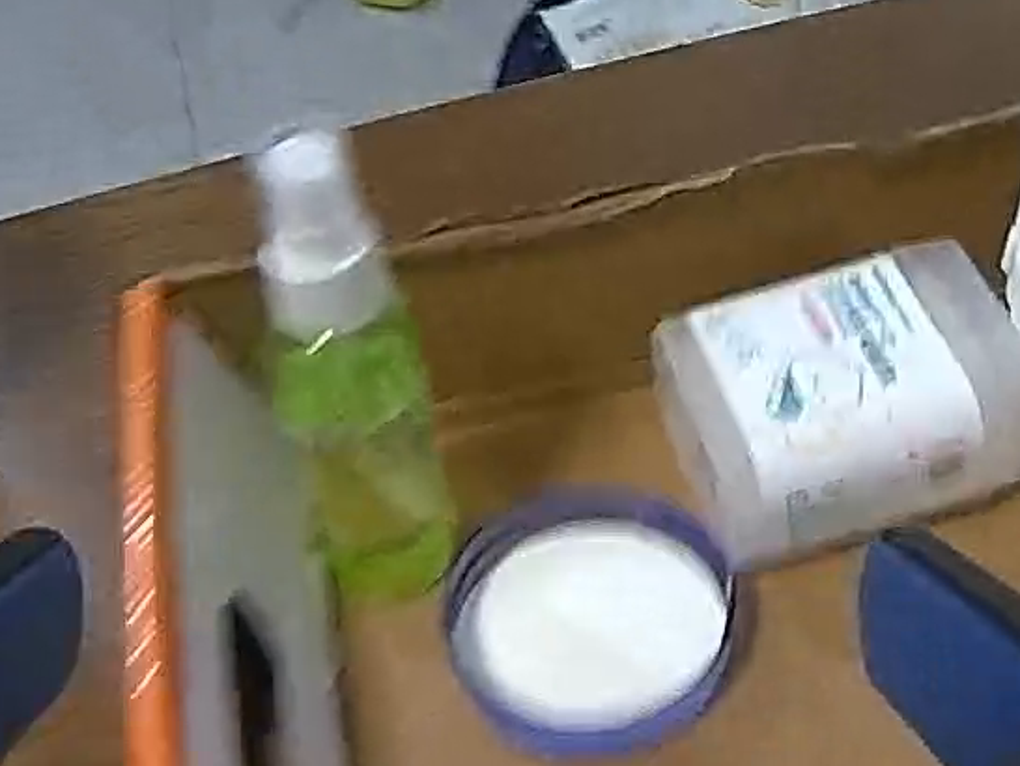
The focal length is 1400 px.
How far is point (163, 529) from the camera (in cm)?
27.4
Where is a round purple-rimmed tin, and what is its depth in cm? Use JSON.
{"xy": [600, 623], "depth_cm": 32.1}
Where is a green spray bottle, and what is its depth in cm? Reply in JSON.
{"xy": [363, 417], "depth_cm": 29.7}
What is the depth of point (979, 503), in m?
0.336
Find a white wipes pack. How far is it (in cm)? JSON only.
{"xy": [858, 408], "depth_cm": 31.2}
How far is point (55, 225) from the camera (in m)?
0.469
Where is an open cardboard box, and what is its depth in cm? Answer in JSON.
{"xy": [856, 200], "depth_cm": 35.7}
